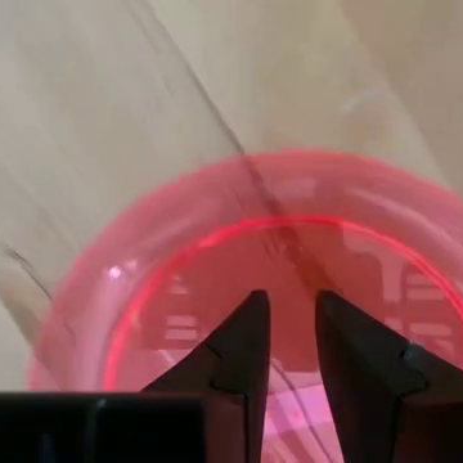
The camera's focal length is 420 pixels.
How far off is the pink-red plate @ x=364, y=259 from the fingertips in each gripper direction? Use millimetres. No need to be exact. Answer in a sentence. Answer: 23 mm to the right, 1 mm up and 27 mm forward to get there.
